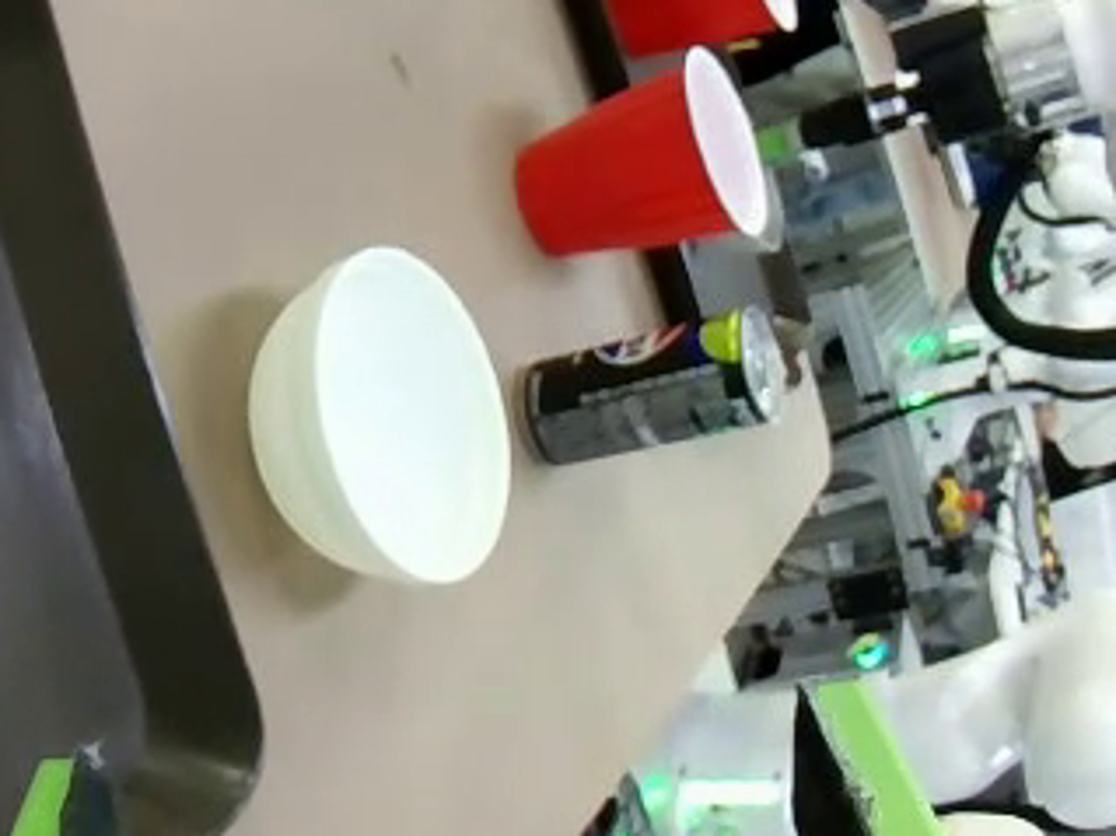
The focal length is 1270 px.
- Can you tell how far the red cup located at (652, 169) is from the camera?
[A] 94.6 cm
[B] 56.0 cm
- [B] 56.0 cm
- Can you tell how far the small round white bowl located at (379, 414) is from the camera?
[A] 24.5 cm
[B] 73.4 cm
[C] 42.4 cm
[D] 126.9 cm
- [C] 42.4 cm
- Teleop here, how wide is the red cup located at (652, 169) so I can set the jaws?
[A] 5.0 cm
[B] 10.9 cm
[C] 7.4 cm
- [C] 7.4 cm
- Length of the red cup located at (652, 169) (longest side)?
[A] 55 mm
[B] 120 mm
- [B] 120 mm
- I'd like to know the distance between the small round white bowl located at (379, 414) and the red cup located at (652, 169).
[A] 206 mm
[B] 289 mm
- [A] 206 mm
